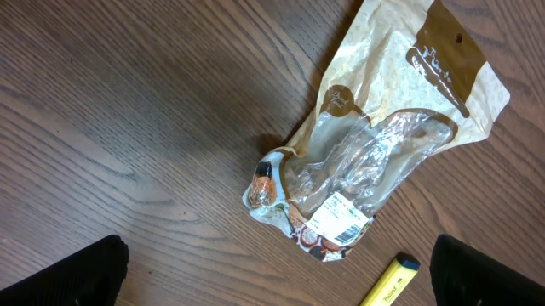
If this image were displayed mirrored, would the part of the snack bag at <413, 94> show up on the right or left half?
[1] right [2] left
2
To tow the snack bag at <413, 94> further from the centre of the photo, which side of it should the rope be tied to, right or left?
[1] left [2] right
2
